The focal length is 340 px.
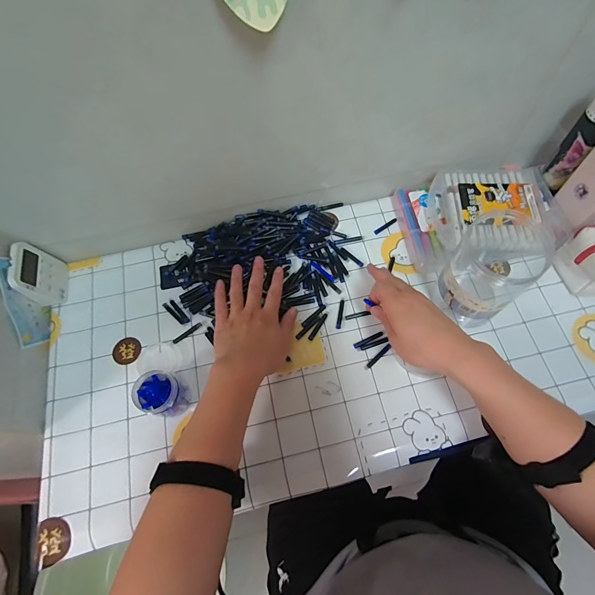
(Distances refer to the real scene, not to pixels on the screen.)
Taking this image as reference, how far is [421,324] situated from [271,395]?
0.226 metres

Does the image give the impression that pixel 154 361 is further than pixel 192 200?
No

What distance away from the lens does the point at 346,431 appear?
0.446m

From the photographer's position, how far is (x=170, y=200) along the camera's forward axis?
55.0 cm

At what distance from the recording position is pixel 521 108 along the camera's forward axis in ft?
1.667

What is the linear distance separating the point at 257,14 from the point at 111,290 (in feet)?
1.414

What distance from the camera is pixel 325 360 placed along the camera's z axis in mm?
491

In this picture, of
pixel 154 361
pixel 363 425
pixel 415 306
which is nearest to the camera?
pixel 415 306

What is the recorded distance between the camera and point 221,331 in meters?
0.470

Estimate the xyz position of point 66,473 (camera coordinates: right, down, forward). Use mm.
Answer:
(-286, 222, 448)

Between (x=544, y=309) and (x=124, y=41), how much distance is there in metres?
0.640

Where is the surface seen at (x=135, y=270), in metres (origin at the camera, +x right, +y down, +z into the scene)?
(-0.256, -0.041, 0.582)

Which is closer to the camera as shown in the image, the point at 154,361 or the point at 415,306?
the point at 415,306

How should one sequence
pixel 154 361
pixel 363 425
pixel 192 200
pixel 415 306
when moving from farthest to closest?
1. pixel 192 200
2. pixel 154 361
3. pixel 363 425
4. pixel 415 306

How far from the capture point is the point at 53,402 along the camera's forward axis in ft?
1.615

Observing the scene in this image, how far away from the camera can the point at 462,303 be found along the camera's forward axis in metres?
0.442

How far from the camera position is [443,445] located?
0.431 metres

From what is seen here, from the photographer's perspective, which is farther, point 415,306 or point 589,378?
point 589,378

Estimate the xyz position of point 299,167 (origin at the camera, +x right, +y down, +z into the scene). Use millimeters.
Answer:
(6, -192, 527)

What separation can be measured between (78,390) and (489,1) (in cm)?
69.1

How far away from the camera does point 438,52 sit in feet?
1.367

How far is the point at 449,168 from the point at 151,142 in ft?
1.485

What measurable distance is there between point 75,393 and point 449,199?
0.621m
